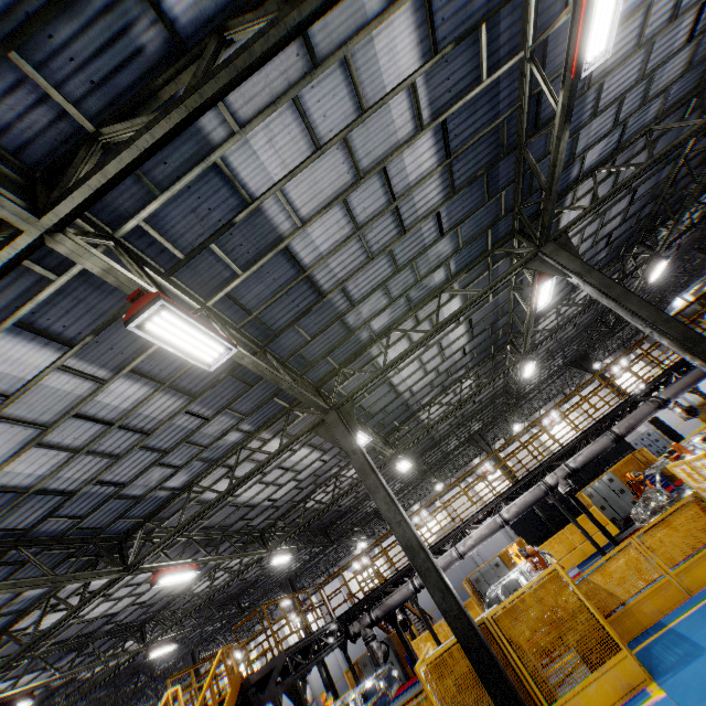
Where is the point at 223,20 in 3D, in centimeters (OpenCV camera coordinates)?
(-152, -391, 415)

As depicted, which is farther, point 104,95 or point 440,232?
point 440,232

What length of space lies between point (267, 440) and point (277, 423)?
813mm

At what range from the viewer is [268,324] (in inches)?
314

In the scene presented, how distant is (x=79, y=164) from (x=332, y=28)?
3.69 m

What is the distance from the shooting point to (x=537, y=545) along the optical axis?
23.8 metres

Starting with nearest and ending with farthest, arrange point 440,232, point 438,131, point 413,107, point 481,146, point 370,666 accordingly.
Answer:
point 413,107, point 438,131, point 481,146, point 440,232, point 370,666

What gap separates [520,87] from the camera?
23.1 ft

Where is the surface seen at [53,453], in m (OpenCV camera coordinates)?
(-6.21, 2.09, 7.32)

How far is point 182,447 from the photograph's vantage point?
945cm

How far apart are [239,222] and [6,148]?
2818 mm

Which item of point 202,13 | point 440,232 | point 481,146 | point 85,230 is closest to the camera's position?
point 202,13

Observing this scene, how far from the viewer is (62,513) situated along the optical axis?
28.7ft

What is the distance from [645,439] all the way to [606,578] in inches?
1180

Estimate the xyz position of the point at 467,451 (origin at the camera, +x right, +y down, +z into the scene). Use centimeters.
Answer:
(1035, 895, 3200)

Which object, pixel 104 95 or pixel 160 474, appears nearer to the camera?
pixel 104 95

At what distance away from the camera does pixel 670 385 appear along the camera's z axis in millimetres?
12711

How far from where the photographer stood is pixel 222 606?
23.7m

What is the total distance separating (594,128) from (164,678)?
1827 inches

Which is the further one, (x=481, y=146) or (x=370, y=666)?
(x=370, y=666)

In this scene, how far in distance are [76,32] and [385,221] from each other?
17.6ft

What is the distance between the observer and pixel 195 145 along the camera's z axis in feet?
16.0

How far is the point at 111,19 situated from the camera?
371 cm
